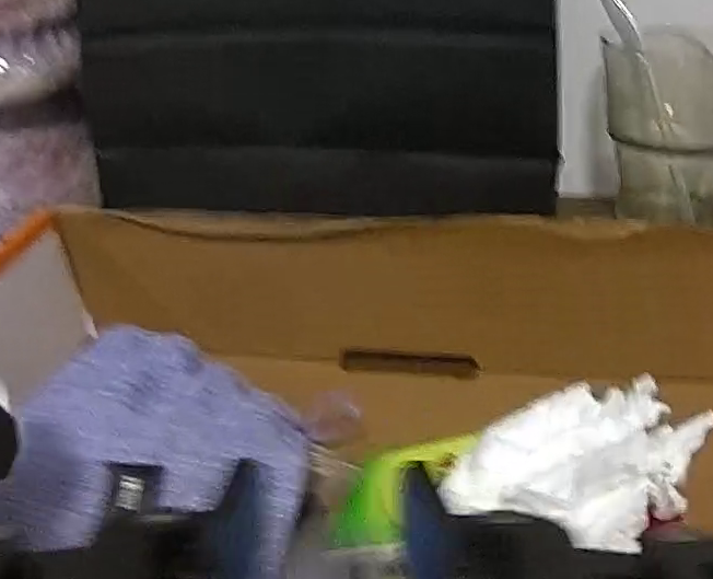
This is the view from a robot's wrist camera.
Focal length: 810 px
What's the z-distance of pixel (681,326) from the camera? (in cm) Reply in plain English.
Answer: The depth is 31.4 centimeters.
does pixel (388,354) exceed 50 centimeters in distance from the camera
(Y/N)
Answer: N
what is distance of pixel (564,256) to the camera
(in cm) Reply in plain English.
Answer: Roughly 30.9 centimeters.
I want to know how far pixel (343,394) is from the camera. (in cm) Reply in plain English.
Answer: It's 34.1 centimeters away.
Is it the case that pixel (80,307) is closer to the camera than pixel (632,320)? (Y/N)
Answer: N
